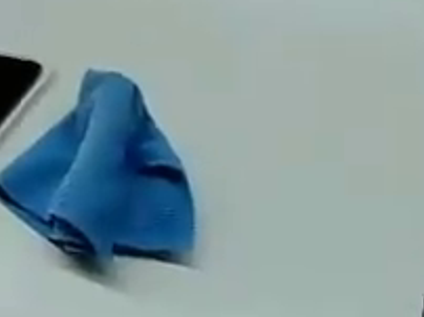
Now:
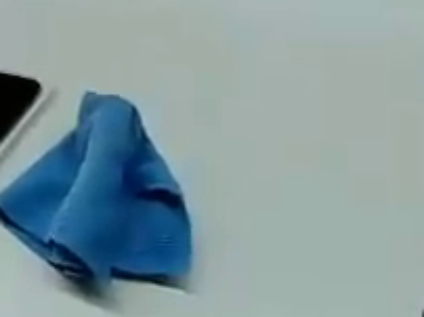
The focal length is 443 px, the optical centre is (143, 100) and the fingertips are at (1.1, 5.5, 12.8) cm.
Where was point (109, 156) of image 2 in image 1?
[110, 134]
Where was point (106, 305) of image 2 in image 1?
[108, 283]
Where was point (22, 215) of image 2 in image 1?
[22, 193]
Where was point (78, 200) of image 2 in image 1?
[79, 177]
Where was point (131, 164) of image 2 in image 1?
[132, 142]
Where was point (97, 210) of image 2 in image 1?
[99, 187]
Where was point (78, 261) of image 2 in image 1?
[80, 236]
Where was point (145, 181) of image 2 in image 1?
[147, 158]
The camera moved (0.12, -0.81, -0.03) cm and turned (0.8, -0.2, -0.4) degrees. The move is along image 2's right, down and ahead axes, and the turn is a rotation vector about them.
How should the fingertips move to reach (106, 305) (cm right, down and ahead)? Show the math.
In image 1: (108, 283)
Lens distortion: too large to triangulate
Depth by eye ≈ 18.1 cm
Right of the camera ≈ -1.6 cm
Down from the camera ≈ 9.1 cm
Offset = (right, down, depth) − fingertips = (-1.6, 9.1, 18.1) − (1.1, 5.5, 12.8) = (-2.7, 3.6, 5.3) cm
If I closed now, would that point be between the fingertips? no
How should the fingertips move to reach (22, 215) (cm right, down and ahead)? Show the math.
In image 1: (22, 193)
Lens distortion: too large to triangulate
Depth by eye ≈ 21.5 cm
Right of the camera ≈ -6.2 cm
Down from the camera ≈ 5.9 cm
Offset = (right, down, depth) − fingertips = (-6.2, 5.9, 21.5) − (1.1, 5.5, 12.8) = (-7.3, 0.4, 8.7) cm
If I closed now, would that point be between the fingertips? no
